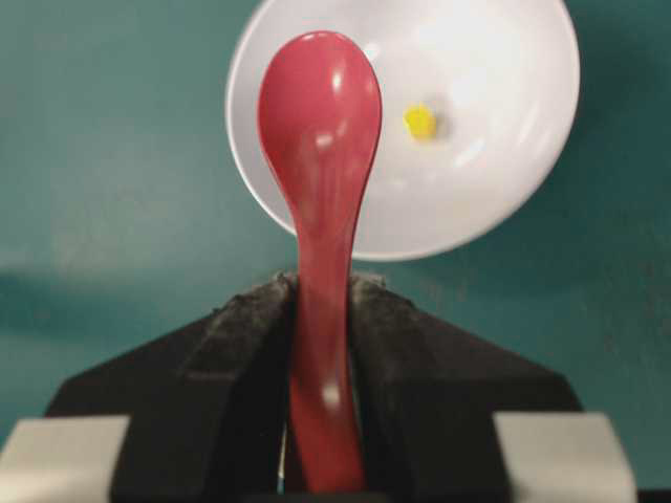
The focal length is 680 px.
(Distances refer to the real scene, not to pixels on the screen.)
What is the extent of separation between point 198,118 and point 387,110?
11.7 cm

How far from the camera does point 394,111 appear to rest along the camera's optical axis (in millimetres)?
344

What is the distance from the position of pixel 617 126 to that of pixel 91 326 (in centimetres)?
30.1

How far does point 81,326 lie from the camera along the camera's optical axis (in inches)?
15.58

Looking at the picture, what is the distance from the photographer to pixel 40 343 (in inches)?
15.85

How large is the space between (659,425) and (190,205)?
26.2 cm

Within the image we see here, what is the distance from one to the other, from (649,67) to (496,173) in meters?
0.094

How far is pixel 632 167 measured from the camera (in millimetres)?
319

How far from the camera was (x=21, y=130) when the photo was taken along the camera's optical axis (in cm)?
43.3

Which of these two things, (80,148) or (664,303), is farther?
(80,148)

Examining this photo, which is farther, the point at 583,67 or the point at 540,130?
the point at 583,67

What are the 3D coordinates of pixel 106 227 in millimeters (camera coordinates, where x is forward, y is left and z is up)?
(402, 133, 20)

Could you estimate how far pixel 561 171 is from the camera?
0.328 metres

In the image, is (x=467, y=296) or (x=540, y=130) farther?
(x=467, y=296)

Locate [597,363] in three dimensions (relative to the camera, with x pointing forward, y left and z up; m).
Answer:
(0.309, -0.120, -0.046)

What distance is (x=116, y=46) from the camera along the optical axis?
42.2 centimetres

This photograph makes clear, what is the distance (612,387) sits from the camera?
30.5cm
